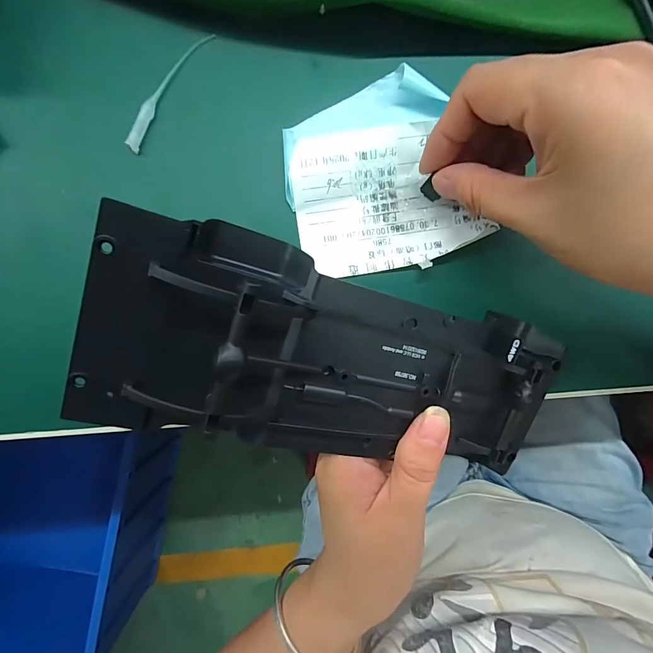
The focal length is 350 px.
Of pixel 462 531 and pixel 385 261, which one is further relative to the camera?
pixel 462 531

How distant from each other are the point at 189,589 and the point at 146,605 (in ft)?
0.391

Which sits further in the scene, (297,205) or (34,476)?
(34,476)

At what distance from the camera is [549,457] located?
320 mm

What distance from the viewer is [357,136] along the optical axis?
0.167m

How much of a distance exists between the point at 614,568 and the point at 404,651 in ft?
0.676

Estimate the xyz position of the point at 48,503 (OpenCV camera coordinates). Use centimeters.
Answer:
(-83.3, 53.2, 105.6)

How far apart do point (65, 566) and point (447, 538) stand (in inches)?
54.04

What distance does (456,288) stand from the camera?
0.178 meters

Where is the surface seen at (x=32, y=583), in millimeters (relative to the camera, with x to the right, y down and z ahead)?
(-871, 763, 1043)

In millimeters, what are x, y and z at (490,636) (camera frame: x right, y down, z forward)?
(86, 163, 185)

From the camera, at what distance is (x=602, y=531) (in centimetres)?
30.1

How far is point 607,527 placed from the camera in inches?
11.88

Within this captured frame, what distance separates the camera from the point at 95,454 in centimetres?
113.8

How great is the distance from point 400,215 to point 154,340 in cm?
12.8

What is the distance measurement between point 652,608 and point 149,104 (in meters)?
0.440

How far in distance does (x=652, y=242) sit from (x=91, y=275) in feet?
0.543

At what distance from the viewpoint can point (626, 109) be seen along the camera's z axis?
0.096 m

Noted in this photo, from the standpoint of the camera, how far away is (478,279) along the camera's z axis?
180mm

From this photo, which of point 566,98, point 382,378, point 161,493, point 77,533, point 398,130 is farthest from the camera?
point 77,533

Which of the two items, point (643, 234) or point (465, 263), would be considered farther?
point (465, 263)

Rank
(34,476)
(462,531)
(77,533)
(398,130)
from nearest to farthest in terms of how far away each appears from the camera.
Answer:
(398,130)
(462,531)
(34,476)
(77,533)

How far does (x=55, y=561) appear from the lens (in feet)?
3.568
